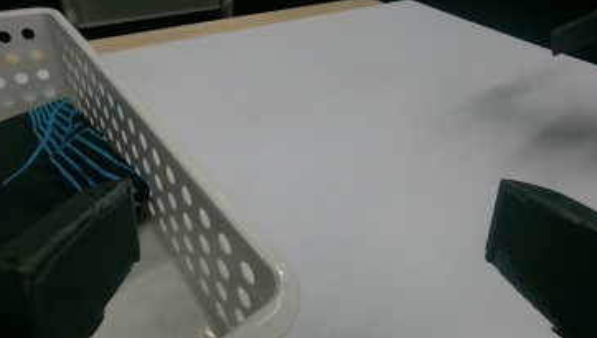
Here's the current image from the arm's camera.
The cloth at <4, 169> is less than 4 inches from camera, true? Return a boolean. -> false
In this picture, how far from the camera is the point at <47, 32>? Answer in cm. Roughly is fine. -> Looks like 26 centimetres.
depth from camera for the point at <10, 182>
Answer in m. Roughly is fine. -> Somewhere near 0.20 metres.
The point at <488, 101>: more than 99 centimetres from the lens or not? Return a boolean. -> false
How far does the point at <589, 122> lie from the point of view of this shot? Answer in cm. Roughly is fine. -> Its depth is about 39 centimetres.
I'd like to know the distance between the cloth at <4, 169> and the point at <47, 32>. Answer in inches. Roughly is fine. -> Around 4 inches, point to point.
